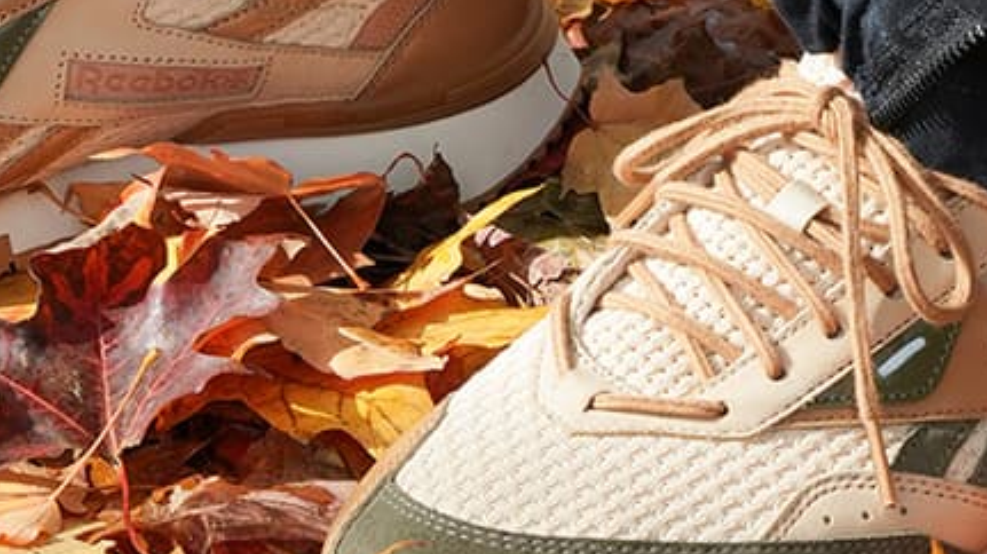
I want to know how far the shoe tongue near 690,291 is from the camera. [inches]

About 39.4 in.

